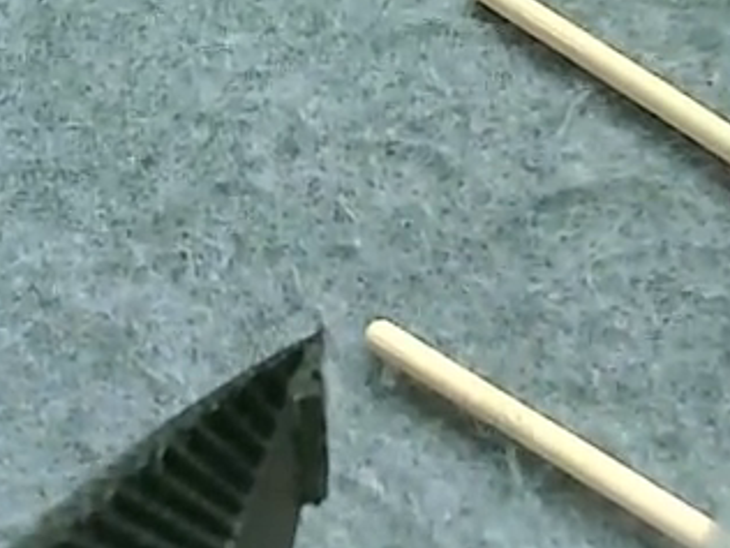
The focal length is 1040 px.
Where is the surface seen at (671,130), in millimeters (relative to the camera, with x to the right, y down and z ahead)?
(55, -26, 185)

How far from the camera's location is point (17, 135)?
0.201 meters

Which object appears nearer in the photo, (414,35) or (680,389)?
(680,389)

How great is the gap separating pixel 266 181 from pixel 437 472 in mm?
61

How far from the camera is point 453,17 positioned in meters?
0.196

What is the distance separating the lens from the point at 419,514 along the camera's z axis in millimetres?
175

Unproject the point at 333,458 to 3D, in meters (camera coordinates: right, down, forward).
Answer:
(-0.005, 0.031, 0.179)

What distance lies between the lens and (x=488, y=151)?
18.8cm

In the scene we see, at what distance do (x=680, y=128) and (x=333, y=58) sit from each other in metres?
0.065

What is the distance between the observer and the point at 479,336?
0.181 m

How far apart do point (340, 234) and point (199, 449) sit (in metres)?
0.084

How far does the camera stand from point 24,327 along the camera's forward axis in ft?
0.627

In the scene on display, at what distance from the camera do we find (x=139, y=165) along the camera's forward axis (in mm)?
196

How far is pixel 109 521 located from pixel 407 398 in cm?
8.8

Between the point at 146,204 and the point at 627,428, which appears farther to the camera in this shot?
the point at 146,204

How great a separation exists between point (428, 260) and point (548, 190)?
0.025m

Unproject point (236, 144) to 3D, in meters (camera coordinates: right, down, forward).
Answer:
(-0.024, -0.024, 0.195)

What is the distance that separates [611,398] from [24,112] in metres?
0.122

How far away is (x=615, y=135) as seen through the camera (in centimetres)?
18.6

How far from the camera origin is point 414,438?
178 millimetres

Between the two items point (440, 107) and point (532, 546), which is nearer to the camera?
point (532, 546)
